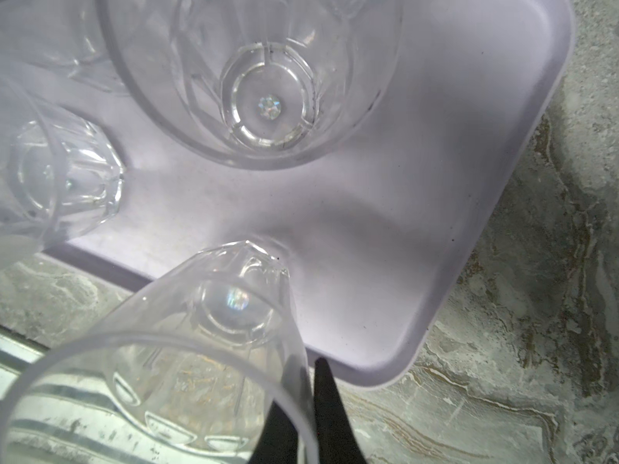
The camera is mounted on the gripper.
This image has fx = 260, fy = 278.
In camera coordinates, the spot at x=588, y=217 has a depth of 19.8 centimetres.
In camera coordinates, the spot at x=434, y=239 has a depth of 18.2 centimetres.
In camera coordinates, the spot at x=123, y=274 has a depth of 16.1 centimetres.
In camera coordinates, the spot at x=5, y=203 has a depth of 14.9 centimetres.
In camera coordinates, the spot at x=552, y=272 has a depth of 20.1 centimetres.
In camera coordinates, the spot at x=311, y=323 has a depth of 18.1 centimetres.
